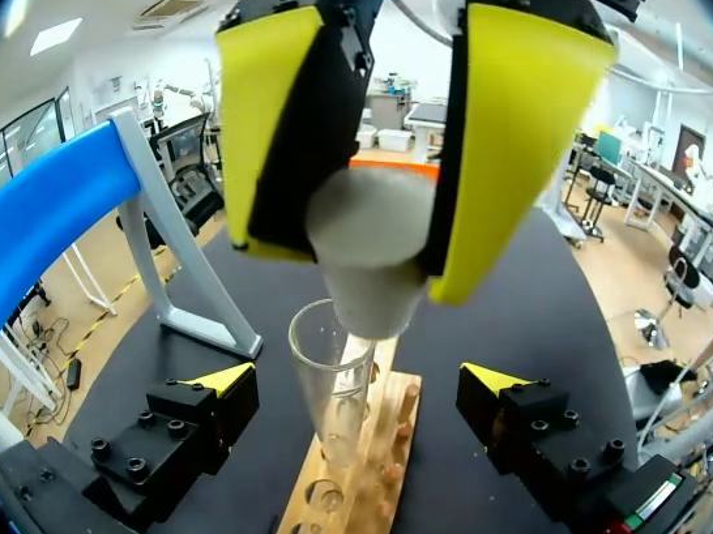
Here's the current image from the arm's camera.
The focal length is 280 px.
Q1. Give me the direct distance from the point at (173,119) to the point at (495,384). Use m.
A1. 3.18 m

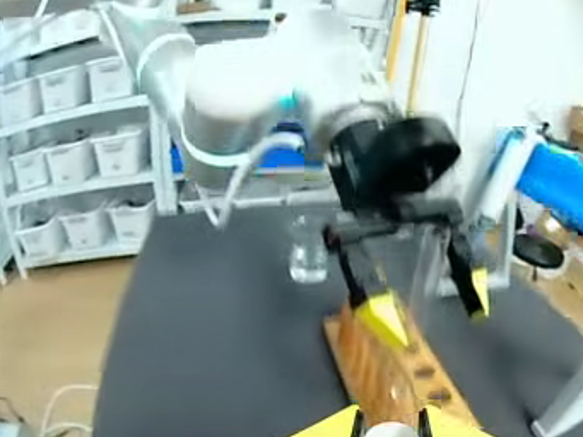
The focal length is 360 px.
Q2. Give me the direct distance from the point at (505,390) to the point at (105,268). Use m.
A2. 2.26 m

